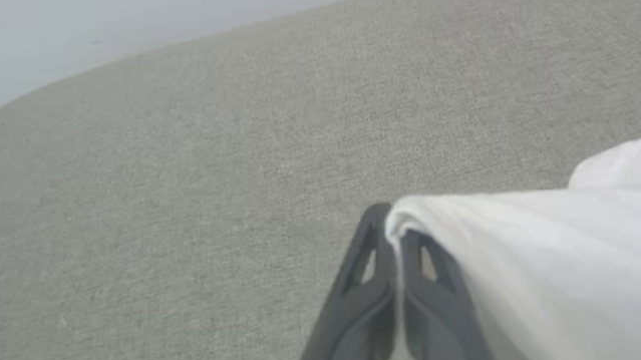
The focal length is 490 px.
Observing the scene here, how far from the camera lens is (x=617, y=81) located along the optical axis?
23.4 centimetres

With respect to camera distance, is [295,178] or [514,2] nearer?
[295,178]

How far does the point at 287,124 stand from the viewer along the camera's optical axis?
29.7 centimetres

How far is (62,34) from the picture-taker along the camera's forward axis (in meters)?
0.67

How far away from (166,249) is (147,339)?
0.154 feet

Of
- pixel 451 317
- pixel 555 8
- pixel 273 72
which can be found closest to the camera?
pixel 451 317

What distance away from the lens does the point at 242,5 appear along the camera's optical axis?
2.053 feet

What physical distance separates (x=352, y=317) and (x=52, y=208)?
0.29 m

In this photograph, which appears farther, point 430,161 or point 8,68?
point 8,68

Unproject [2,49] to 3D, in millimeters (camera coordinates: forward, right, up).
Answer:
(684, -387, 161)

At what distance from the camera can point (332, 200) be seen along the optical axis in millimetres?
245

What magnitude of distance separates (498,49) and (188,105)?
8.08 inches

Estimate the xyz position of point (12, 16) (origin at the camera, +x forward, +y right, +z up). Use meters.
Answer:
(0.649, -0.357, 0.193)

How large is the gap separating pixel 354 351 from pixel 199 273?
0.601 ft

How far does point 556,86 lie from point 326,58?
156 mm

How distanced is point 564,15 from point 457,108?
108 millimetres

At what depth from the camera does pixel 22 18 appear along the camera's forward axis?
25.63 inches

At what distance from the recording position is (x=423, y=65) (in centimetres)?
29.7

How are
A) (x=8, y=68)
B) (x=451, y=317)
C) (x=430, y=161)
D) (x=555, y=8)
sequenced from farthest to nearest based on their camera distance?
1. (x=8, y=68)
2. (x=555, y=8)
3. (x=430, y=161)
4. (x=451, y=317)

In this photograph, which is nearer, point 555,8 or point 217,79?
point 555,8

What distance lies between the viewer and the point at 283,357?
200mm

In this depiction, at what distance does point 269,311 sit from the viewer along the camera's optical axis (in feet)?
0.71

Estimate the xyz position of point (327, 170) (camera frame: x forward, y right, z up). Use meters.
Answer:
(0.259, 0.005, 0.005)
